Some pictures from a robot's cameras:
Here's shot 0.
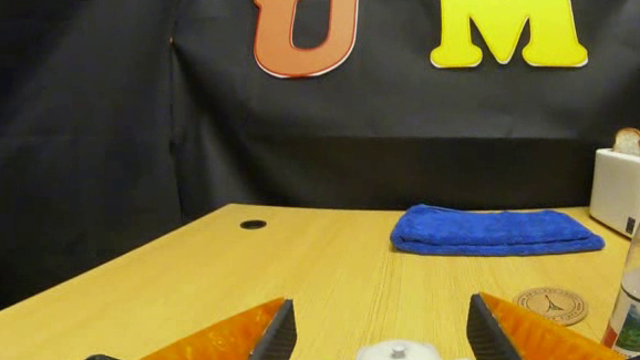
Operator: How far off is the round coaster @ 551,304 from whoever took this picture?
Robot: The range from the camera to the round coaster @ 551,304 is 11.6 inches.
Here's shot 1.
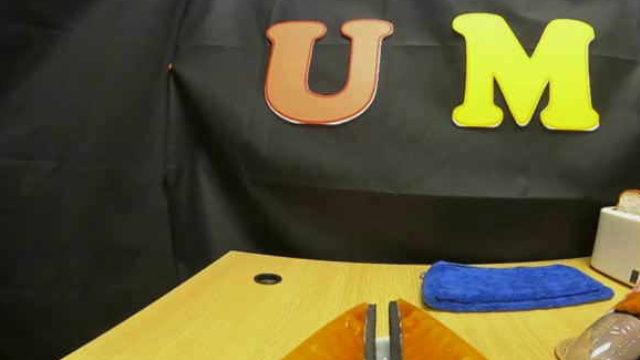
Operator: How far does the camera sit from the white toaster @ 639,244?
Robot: From the lens, the white toaster @ 639,244 is about 16.8 inches away.
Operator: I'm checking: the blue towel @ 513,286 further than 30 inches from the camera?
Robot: no
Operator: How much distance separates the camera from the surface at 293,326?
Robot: The surface at 293,326 has a depth from the camera of 17.5 inches.
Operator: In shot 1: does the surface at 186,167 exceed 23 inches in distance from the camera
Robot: yes
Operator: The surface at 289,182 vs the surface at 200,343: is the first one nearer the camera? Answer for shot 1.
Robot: no
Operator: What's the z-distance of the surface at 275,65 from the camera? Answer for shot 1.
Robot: The surface at 275,65 lies at roughly 30.8 inches from the camera.
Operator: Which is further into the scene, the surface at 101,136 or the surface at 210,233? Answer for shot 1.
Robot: From the camera's viewpoint, the farther of the surface at 101,136 and the surface at 210,233 is the surface at 210,233.
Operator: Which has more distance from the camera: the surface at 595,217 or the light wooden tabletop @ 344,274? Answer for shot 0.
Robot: Of the light wooden tabletop @ 344,274 and the surface at 595,217, the one with the larger depth is the surface at 595,217.
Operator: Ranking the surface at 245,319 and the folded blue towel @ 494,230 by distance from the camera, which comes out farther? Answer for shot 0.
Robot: Checking the surface at 245,319 against the folded blue towel @ 494,230, the farther from the camera turns out to be the folded blue towel @ 494,230.
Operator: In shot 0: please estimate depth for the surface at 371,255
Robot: The picture puts the surface at 371,255 at a depth of 19.7 inches.
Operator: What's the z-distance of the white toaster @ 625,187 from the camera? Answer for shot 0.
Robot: The picture puts the white toaster @ 625,187 at a depth of 16.5 inches.
